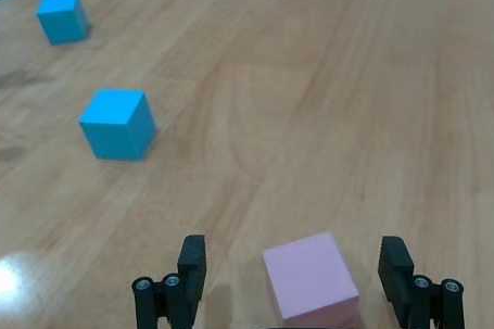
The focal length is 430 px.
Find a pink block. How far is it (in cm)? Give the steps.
Pixel: (316, 294)
Endpoints: (275, 299), (350, 276)
Apparent span = sqrt((350 - 275)^2 + (299 - 276)^2) = 78 px
Actual span: about 3.0 cm
Depth = focal length * actual span / apparent span = 430 * 3.0 / 78 = 16.5 cm
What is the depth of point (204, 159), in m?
0.257
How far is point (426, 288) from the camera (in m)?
0.135
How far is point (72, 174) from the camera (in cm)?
25.6
